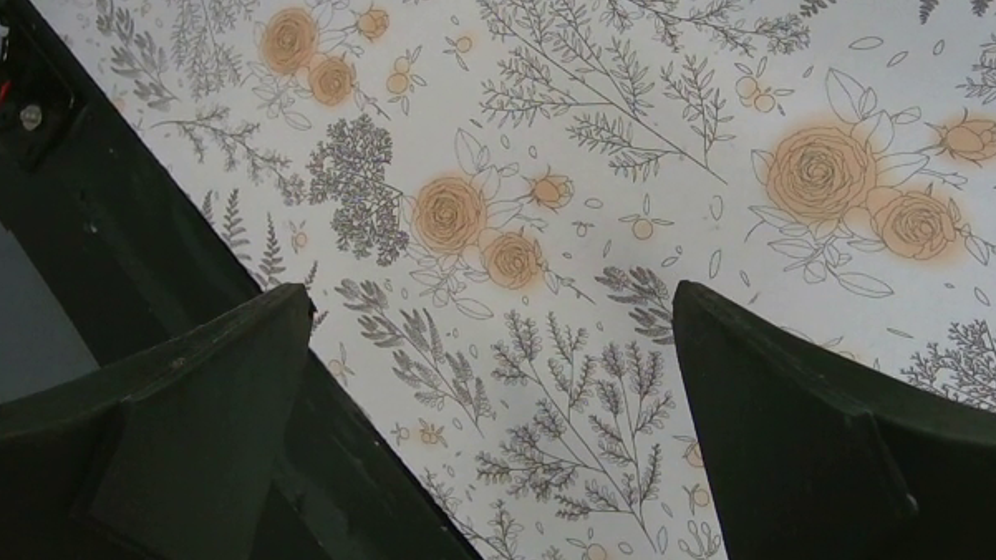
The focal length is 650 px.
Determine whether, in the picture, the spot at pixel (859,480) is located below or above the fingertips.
below
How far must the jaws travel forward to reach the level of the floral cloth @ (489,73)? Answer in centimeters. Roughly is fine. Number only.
18
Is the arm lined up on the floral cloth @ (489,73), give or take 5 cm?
no
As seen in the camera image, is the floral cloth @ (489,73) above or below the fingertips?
above
